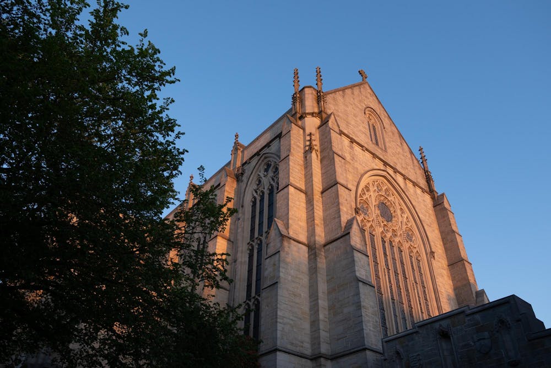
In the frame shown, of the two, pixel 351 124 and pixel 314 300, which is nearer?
pixel 314 300

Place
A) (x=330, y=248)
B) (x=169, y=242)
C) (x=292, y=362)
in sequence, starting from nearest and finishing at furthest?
(x=169, y=242), (x=292, y=362), (x=330, y=248)

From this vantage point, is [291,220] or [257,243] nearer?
[291,220]

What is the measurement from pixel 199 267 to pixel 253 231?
11.2m

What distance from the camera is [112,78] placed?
10.1m

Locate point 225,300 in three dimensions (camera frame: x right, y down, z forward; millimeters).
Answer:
(-2343, 5462, 20438)

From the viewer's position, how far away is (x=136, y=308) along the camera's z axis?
1066 cm

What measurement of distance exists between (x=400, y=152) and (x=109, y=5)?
20660 mm

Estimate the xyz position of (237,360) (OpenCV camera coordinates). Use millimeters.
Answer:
(-1017, 4753, 11727)

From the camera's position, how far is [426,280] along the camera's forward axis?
22609 mm

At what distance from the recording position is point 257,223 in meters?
22.2

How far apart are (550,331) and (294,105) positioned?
53.9ft

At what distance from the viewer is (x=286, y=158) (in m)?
20.3

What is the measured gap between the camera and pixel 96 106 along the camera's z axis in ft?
31.8

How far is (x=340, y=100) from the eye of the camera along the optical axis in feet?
82.8

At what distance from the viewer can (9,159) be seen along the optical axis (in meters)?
8.14

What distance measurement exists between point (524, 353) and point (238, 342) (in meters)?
7.77

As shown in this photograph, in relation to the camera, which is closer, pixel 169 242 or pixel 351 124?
pixel 169 242

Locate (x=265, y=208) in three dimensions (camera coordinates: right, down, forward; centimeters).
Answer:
(-49, 124, 2220)

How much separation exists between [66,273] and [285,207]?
1075 centimetres

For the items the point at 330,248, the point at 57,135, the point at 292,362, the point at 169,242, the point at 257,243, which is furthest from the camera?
the point at 257,243

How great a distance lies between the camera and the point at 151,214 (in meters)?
10.2

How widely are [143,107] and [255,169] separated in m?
14.9
